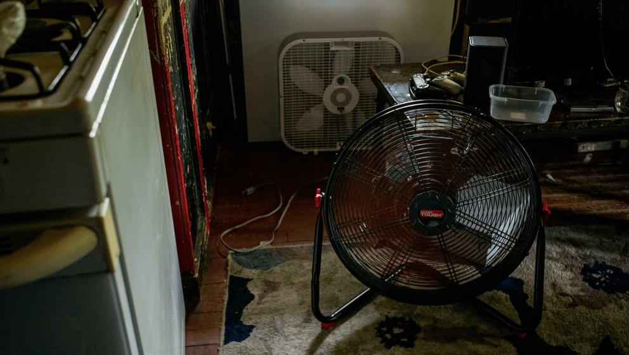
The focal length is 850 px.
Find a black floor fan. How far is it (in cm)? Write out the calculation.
Location: (431, 209)
Endpoints: (321, 209), (545, 211)
Size in the image = sqrt((545 - 321)^2 + (211 - 209)^2) = 224 px
Physical size ≈ 61.1 cm
Distance = focal length * physical size / size in the image = 850 * 61.1 / 224 = 231.9 cm
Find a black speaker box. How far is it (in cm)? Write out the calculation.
Location: (484, 68)
Endpoints: (473, 105), (492, 37)
Size in the image = sqrt((492 - 473)^2 + (105 - 37)^2) = 71 px
Physical size ≈ 21.1 cm
Distance = focal length * physical size / size in the image = 850 * 21.1 / 71 = 252.6 cm
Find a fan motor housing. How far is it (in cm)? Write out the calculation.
Location: (432, 213)
Endpoints: (408, 211), (455, 213)
Size in the image = sqrt((455 - 408)^2 + (213 - 211)^2) = 47 px
Physical size ≈ 12.5 cm
Distance = focal length * physical size / size in the image = 850 * 12.5 / 47 = 226.1 cm
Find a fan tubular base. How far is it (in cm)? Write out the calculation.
Location: (476, 301)
Endpoints: (311, 284), (543, 294)
Size in the image = sqrt((543 - 311)^2 + (294 - 284)^2) = 232 px
Physical size ≈ 68.6 cm
Distance = focal length * physical size / size in the image = 850 * 68.6 / 232 = 251.3 cm
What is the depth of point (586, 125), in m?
2.537
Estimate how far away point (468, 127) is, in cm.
223.9
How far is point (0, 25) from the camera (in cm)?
160.4
